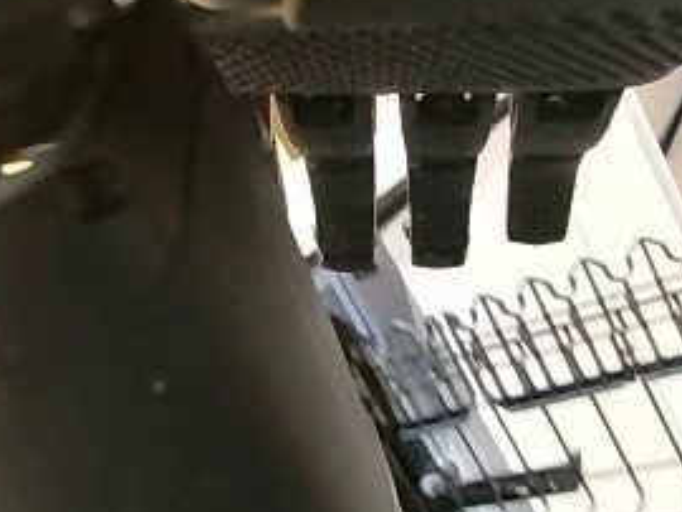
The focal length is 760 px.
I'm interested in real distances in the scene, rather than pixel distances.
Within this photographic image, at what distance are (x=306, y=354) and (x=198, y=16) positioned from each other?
31 millimetres

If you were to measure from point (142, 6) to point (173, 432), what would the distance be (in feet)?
0.102

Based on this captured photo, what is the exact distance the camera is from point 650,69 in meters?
0.091

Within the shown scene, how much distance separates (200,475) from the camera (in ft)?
0.195

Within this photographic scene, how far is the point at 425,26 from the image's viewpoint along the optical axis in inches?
3.00

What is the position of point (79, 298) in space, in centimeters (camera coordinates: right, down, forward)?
(-1.8, 0.3, 5.3)

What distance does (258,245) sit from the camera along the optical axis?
0.061 m

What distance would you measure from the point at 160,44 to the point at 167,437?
0.029 m

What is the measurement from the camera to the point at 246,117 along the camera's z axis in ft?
0.208

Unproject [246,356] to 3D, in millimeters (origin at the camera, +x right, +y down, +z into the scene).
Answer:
(-8, 8, 60)

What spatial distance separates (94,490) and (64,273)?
0.058ft

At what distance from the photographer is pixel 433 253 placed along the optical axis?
7.37 inches

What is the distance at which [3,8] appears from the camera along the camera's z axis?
0.053m

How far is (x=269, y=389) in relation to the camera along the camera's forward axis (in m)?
0.062

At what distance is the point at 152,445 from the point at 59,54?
0.028 meters

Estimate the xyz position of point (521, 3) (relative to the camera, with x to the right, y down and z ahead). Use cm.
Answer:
(1.7, -2.3, 7.3)

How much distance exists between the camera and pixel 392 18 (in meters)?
0.072

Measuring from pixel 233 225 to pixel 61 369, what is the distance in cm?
1.6
